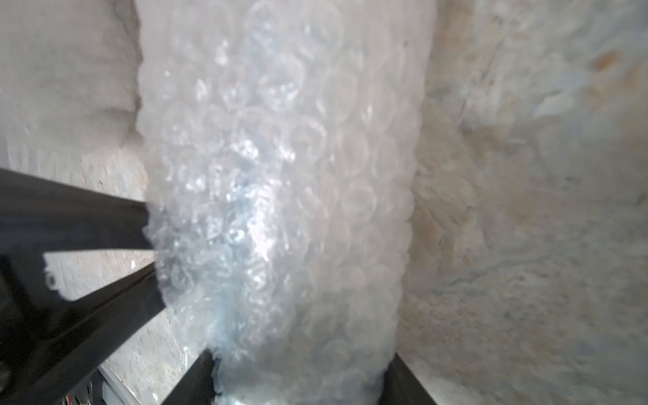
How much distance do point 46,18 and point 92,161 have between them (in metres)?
0.132

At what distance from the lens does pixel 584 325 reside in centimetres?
8.4

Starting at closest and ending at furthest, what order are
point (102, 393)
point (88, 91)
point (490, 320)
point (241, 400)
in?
point (241, 400) < point (490, 320) < point (88, 91) < point (102, 393)

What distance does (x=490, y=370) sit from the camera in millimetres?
96

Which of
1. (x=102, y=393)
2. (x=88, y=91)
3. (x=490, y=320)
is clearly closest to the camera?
(x=490, y=320)

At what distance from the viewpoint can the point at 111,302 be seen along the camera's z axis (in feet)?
0.294

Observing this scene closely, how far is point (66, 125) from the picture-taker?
6.09 inches

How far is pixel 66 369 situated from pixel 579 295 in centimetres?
16.3

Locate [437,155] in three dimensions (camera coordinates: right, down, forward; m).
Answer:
(0.039, -0.015, 0.098)

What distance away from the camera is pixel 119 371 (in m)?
0.247

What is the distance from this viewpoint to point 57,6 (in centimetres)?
13.9

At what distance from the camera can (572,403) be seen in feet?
0.284

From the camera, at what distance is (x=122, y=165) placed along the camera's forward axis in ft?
0.674

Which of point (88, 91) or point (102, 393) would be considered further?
point (102, 393)

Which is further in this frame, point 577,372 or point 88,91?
point 88,91

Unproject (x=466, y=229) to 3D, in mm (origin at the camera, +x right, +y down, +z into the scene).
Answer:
(48, 9, 96)

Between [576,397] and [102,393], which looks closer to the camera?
[576,397]

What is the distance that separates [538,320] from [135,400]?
1.057 ft

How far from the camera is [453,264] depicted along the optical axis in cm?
9.8

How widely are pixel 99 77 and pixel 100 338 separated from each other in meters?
0.155

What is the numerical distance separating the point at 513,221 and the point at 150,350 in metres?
0.270

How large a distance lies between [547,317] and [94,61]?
9.95 inches

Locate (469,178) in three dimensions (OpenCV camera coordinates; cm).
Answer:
(4.8, -0.7, 9.4)
